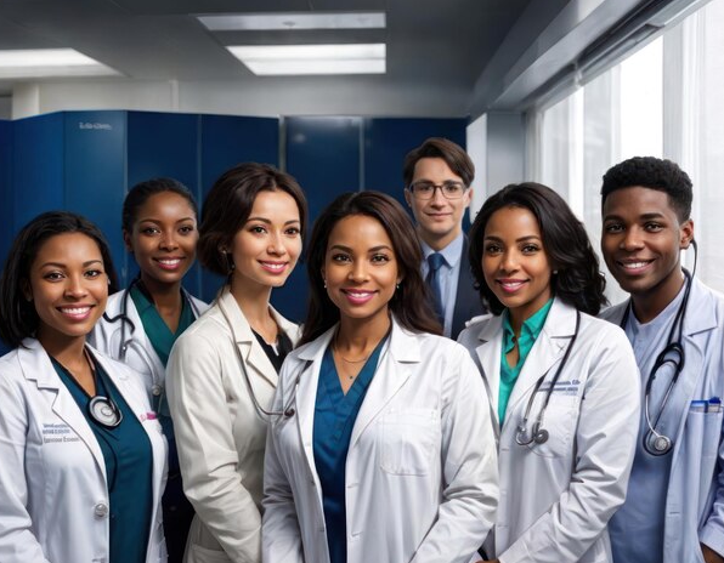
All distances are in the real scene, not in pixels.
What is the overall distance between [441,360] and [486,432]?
7.7 inches

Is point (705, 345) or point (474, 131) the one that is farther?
point (474, 131)

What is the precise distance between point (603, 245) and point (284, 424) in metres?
1.01

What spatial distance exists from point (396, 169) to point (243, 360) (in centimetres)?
538

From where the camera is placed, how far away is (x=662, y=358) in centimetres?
198

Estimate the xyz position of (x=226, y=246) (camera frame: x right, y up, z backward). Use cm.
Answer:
(-38, 10, -214)

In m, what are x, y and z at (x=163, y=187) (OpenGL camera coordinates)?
(-0.70, 0.33, -2.72)

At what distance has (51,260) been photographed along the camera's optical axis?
199 cm

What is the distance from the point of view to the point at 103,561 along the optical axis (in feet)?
6.22

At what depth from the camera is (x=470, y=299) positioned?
2.80m

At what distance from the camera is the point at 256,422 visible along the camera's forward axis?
2.03 meters

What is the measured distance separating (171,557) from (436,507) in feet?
3.24

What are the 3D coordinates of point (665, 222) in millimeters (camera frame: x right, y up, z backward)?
(809, 157, -2062)

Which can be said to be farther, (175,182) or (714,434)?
(175,182)

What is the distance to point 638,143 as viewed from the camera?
3.76 metres

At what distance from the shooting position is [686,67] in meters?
3.13

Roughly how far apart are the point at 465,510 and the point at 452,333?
3.66ft

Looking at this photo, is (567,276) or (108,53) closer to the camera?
(567,276)

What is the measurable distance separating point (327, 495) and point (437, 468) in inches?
10.4

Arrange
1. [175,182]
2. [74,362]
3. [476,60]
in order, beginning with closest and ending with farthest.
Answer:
1. [74,362]
2. [175,182]
3. [476,60]

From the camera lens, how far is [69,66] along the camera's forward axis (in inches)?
289

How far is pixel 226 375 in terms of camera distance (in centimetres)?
200

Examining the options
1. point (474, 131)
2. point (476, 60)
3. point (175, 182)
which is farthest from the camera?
point (476, 60)
